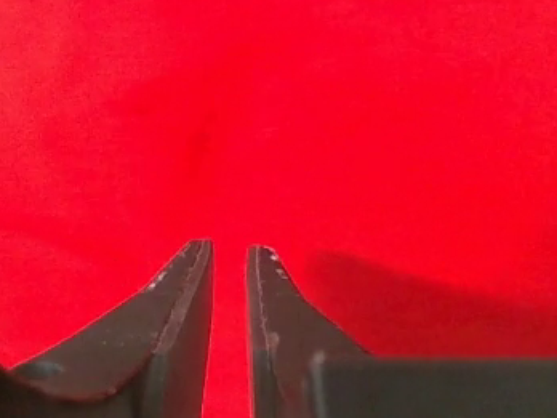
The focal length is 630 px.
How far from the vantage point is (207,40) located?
0.632 ft

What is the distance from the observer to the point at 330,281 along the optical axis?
0.602ft

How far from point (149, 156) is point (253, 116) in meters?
0.046

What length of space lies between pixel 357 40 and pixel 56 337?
0.177 metres

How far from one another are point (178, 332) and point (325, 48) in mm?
103

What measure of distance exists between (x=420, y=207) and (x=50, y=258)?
157 millimetres

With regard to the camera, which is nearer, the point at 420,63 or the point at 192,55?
the point at 420,63

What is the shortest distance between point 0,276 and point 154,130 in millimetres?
117

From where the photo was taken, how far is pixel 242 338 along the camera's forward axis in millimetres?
203

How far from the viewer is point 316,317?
0.099 m

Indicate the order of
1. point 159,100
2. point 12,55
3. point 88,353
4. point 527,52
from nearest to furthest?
point 88,353 < point 527,52 < point 159,100 < point 12,55

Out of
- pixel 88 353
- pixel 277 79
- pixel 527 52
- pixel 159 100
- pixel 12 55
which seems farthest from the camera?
pixel 12 55

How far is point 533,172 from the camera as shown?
15.0 centimetres

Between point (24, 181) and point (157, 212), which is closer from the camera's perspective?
point (157, 212)

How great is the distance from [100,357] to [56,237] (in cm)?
18.0

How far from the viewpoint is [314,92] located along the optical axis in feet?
0.577

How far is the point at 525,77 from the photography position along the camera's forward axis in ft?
0.477

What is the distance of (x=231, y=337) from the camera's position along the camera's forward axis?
0.206 metres

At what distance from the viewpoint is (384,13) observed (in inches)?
6.36

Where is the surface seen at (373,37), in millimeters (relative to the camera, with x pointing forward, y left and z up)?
(164, -25, 45)

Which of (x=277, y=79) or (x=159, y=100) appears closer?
(x=277, y=79)

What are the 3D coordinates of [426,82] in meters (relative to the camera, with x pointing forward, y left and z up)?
(0.158, -0.037, 0.032)

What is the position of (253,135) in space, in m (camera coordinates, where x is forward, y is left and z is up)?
(0.189, 0.008, 0.022)
